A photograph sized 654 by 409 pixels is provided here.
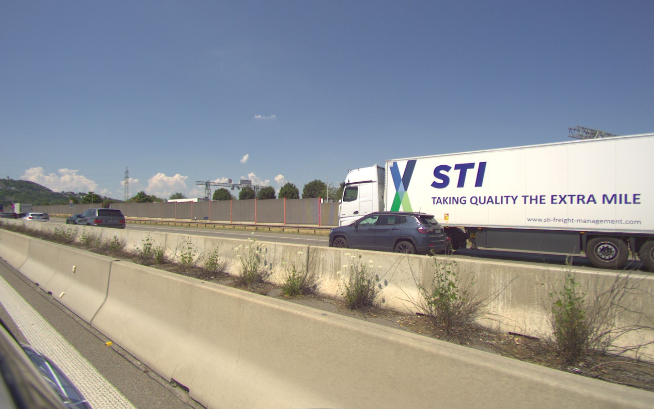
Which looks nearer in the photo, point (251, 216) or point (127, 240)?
point (127, 240)

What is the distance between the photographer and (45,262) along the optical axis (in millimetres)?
6985

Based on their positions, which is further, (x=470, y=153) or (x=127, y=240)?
(x=470, y=153)

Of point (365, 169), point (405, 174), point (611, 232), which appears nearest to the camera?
point (611, 232)

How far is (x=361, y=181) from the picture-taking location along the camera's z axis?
16613mm

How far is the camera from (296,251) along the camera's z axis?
14.7 m

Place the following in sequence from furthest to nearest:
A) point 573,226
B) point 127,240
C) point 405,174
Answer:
point 405,174 > point 127,240 > point 573,226

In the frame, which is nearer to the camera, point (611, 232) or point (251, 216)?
point (611, 232)

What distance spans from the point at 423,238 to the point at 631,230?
6065mm

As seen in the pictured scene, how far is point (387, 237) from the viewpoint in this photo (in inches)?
442

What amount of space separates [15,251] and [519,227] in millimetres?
15849

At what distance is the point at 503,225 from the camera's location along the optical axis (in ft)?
40.4

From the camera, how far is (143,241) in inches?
444

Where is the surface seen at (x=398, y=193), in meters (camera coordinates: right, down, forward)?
(3.46, -0.44, 15.42)

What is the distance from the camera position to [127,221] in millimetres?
20165

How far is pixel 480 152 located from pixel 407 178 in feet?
10.3

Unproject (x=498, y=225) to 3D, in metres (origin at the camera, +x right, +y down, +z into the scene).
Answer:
(6.44, 0.78, 12.43)

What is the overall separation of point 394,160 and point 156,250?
10098mm

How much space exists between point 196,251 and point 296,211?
3319cm

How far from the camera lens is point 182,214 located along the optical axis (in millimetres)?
61233

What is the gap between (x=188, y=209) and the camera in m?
59.7

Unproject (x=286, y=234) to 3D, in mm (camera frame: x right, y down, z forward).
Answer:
(-3128, 2679, 30352)

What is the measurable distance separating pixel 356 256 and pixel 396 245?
5.40ft
